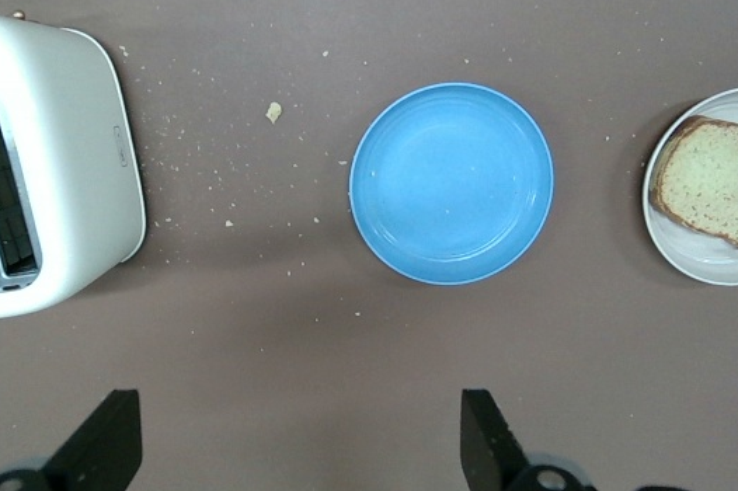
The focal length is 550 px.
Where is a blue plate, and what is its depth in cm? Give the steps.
Pixel: (452, 169)
Opposite edges: (350, 183), (552, 183)
Apparent span = 552 − 350 = 202 px
Real span ≈ 19.8 cm
Depth = focal length × real span / apparent span = 550 × 19.8 / 202 = 53.9 cm
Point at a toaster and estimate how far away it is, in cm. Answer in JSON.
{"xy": [21, 94], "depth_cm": 37.6}
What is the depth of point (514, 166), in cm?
54.1
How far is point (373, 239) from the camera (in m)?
0.544
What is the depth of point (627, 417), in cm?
59.9
